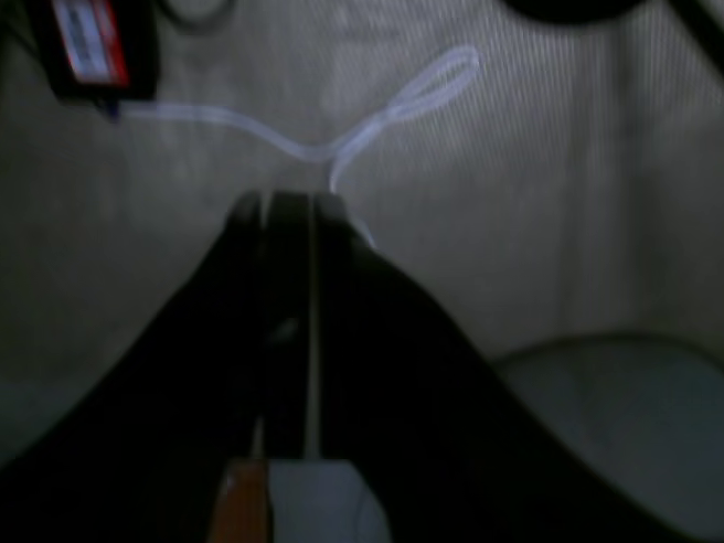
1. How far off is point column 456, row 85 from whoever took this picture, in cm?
68.4 centimeters
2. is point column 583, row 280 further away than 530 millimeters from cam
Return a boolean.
true
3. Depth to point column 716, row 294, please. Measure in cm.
100.4 centimeters
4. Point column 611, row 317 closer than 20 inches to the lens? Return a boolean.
false
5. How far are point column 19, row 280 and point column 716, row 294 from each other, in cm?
105.6 centimeters
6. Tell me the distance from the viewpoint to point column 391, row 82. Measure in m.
0.673 meters
